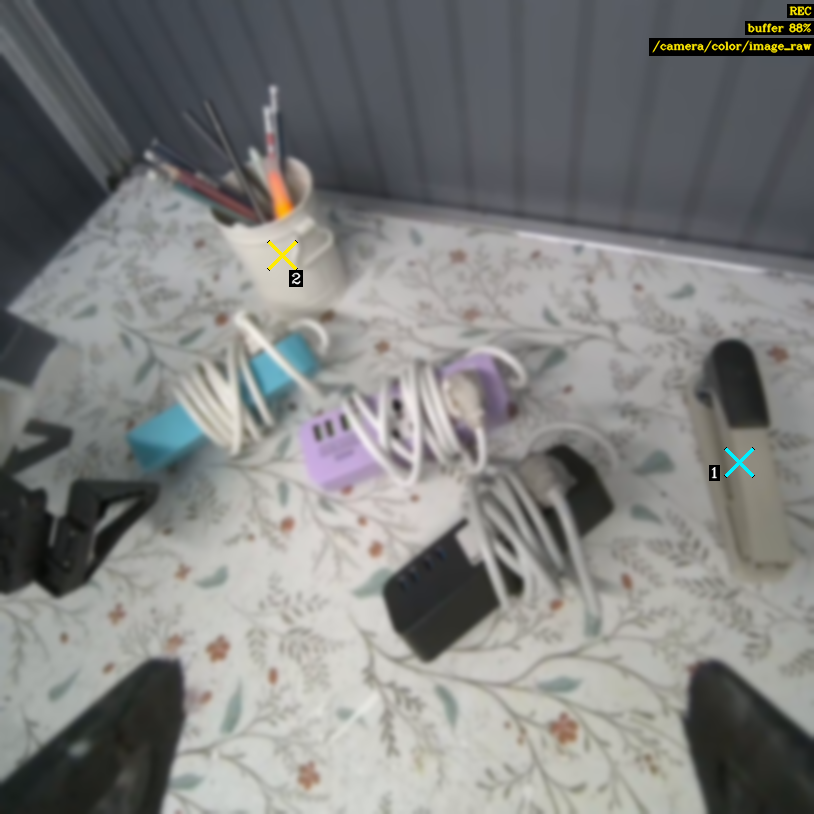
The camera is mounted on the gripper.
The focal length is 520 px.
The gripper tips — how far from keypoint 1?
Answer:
314 millimeters
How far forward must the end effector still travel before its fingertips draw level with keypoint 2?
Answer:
394 millimeters
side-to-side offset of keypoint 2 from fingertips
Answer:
left: 140 millimeters
